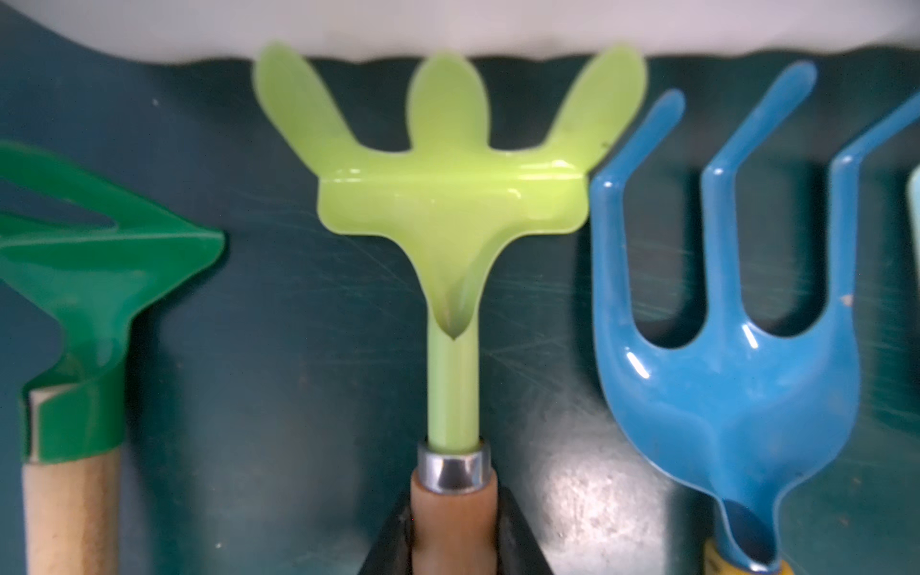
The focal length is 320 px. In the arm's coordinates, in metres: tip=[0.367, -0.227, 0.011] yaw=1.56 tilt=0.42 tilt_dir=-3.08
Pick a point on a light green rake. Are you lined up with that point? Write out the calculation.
Light green rake: pixel (451, 208)
Spot straight below the gripper: (456, 481)
Error right in the picture ≈ -0.002 m
Error up in the picture ≈ 0.073 m
Picture right, in the arm's axes = (cos(yaw), sin(yaw)) = (cos(1.56), sin(1.56)) = (0.011, 1.000)
Picture up, in the arm's axes = (-sin(yaw), cos(yaw)) = (-1.000, 0.011)
Move = error right × picture right + error up × picture up = -0.002 × (0.011, 1.000) + 0.073 × (-1.000, 0.011) = (-0.073, -0.001) m
Target = tip + move = (0.367, -0.227) + (-0.073, -0.001) = (0.294, -0.228) m
Distance to move = √((-0.073)² + (-0.001)²) = 0.073 m
Lined up (within 0.02 m)? 0.073 ≥ 0.02, so no
